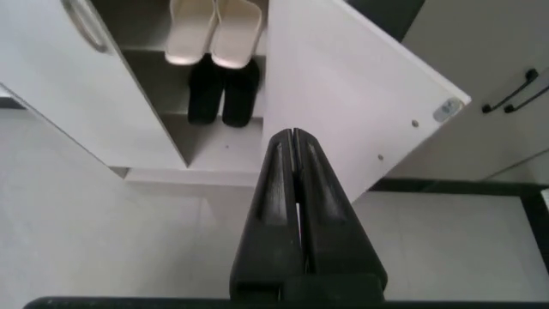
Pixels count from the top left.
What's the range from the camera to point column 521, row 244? 1.075 m.
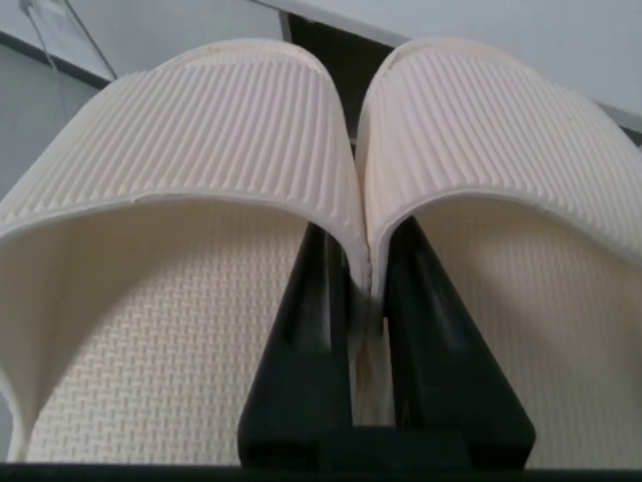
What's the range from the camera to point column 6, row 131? 1.533 m.
